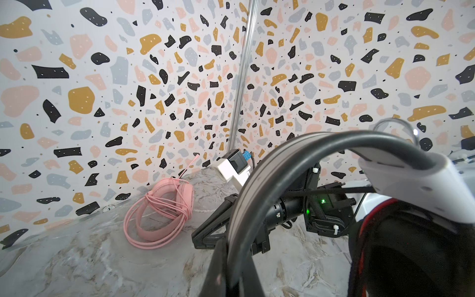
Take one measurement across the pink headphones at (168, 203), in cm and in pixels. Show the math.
Actual size: about 15.9 cm
Edges: (153, 187), (185, 222)
Apparent size = sqrt((185 - 153)^2 + (222 - 187)^2) = 47 px
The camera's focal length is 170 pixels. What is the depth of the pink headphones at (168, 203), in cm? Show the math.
Depth = focal length * actual size / apparent size = 170 * 15.9 / 47 = 57.5 cm
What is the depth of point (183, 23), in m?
0.546
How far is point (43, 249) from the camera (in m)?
0.422
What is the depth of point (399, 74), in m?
0.527
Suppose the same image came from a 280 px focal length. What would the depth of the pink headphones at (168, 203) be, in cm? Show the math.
Depth = focal length * actual size / apparent size = 280 * 15.9 / 47 = 94.7 cm
